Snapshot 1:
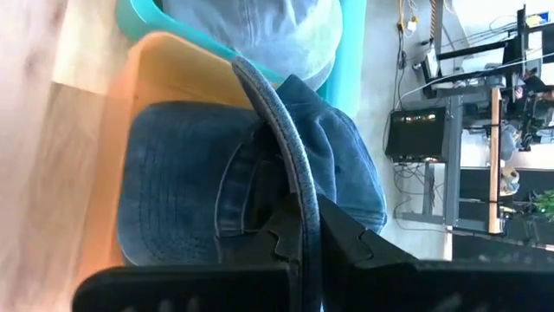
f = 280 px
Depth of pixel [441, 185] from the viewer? 8.7 feet
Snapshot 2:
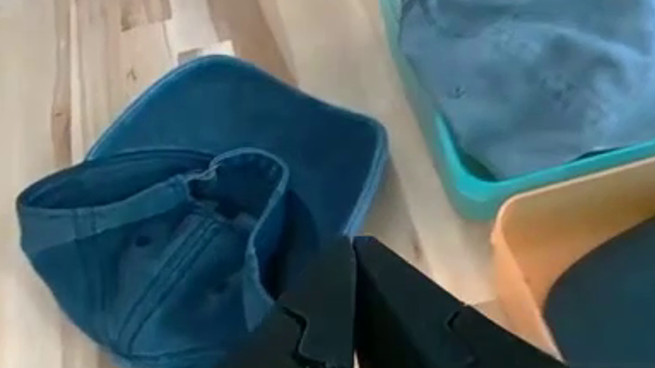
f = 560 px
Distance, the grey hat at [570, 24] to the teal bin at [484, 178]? 0.3 feet
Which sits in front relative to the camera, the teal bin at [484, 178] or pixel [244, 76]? the teal bin at [484, 178]
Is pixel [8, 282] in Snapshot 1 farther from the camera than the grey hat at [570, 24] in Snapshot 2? no
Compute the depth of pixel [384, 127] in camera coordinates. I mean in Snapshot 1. 8.7 feet
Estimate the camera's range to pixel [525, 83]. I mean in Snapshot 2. 1.0 feet
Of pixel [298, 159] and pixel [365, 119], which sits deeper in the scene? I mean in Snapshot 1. pixel [365, 119]
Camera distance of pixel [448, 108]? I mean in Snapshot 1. 8.1 feet
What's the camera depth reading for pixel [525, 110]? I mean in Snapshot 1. 8.1 feet
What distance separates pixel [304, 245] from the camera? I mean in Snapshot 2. 1.0 feet
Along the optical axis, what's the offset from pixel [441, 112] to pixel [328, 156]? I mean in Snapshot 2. 0.2 feet
